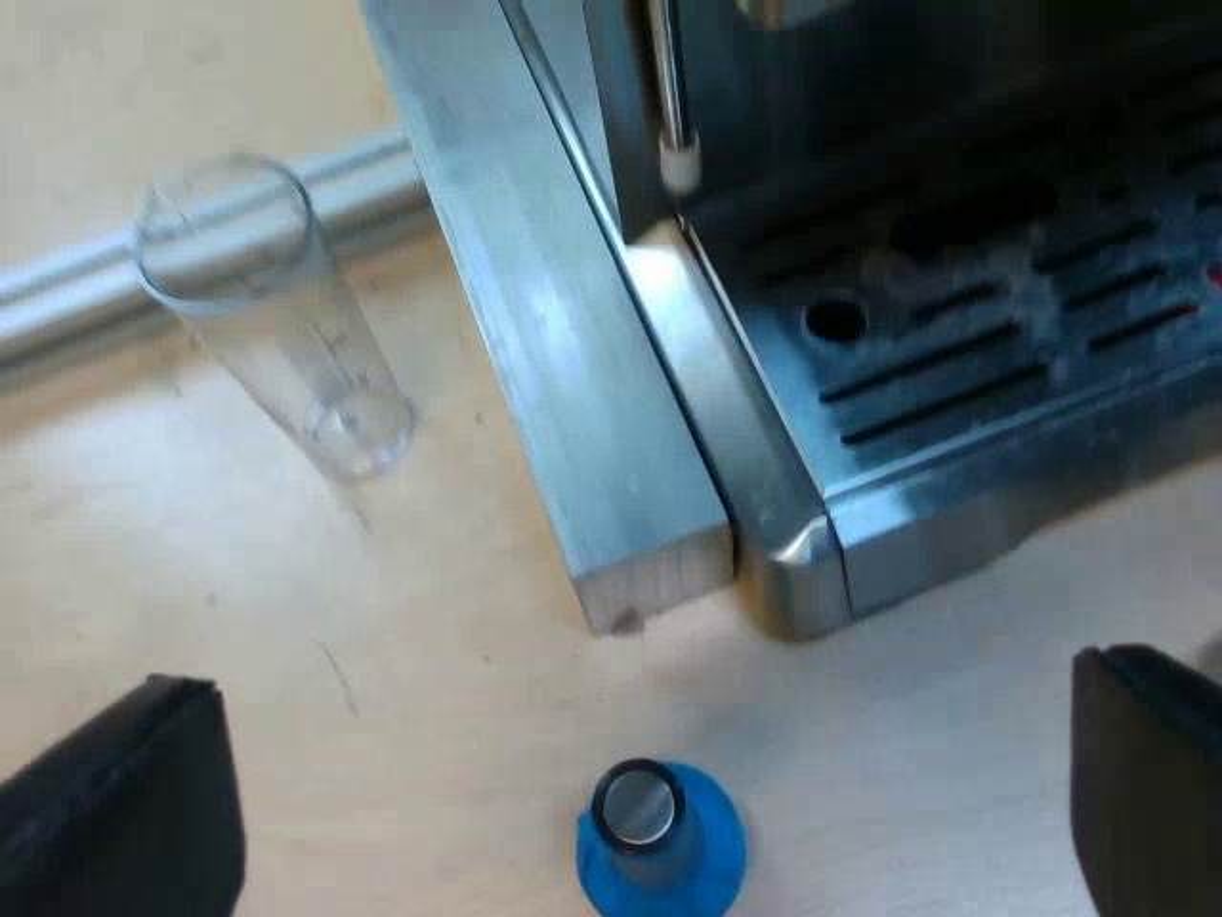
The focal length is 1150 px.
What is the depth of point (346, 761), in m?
0.38
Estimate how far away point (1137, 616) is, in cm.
36.9
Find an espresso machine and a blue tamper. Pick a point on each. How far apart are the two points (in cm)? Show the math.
Espresso machine: at (842, 281), depth ~ 36.7 cm
Blue tamper: at (659, 831), depth ~ 29.0 cm
Difference in the image plane ~ 16.3 cm
Depth difference = 36.7 - 29.0 = 7.7 cm
Distance = sqrt(difference in the image plane**2 + depth difference**2) = sqrt(16.3**2 + 7.7**2) = 18.0 cm
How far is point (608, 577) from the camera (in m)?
0.35
